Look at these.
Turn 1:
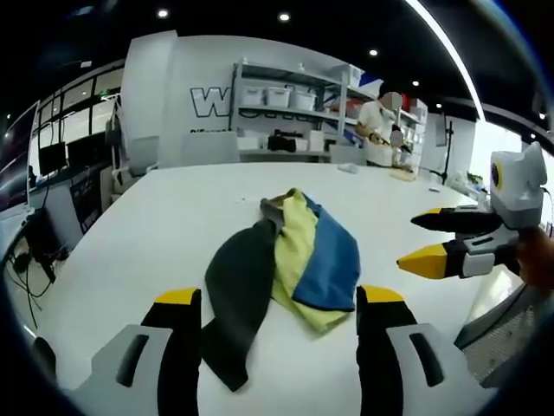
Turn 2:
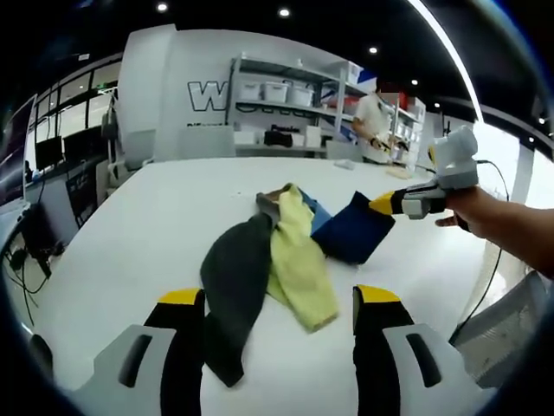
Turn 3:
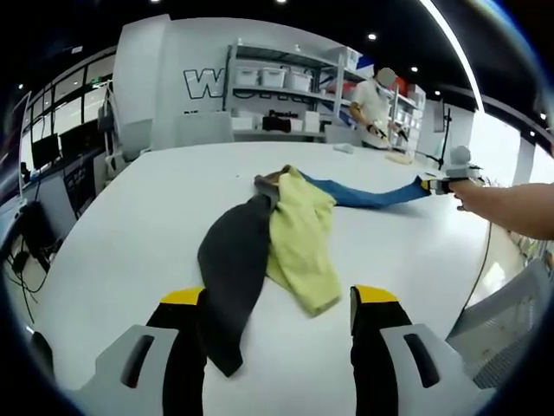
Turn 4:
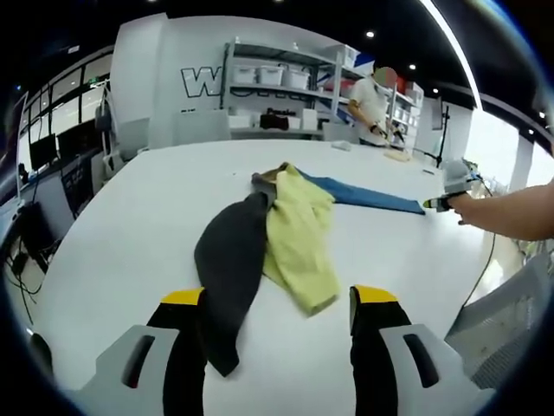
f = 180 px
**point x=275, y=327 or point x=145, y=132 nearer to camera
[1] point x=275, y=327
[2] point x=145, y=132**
1

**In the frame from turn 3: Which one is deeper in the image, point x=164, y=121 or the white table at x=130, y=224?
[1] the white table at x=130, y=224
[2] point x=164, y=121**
2

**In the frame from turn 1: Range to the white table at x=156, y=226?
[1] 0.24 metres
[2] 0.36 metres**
2

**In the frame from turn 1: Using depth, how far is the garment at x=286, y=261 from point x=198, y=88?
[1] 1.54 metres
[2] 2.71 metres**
2

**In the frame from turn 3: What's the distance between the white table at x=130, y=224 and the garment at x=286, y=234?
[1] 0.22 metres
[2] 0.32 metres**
2

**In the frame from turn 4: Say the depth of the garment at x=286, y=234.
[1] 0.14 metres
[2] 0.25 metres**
2

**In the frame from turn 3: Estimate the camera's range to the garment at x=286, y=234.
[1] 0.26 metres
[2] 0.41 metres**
1

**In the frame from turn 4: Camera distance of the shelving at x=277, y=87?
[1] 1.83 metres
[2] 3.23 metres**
1

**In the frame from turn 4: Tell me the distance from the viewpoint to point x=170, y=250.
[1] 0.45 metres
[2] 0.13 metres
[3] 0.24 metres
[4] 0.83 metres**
3

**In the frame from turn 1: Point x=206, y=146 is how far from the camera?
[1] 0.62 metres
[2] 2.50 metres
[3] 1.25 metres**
3

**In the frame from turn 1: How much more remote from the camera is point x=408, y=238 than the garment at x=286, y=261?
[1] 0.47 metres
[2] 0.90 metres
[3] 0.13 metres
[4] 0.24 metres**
3

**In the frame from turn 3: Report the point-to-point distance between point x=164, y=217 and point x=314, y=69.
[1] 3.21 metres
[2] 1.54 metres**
1

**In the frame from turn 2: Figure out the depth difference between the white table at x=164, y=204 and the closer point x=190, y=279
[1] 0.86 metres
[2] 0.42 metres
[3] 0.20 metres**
3

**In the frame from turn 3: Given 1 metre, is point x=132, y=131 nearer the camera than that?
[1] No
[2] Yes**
1

